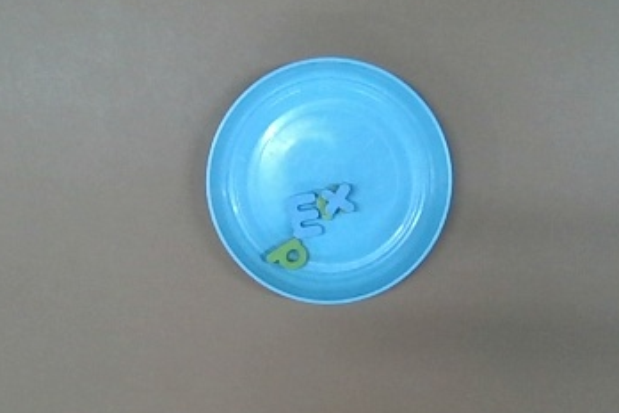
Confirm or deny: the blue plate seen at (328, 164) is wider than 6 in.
yes

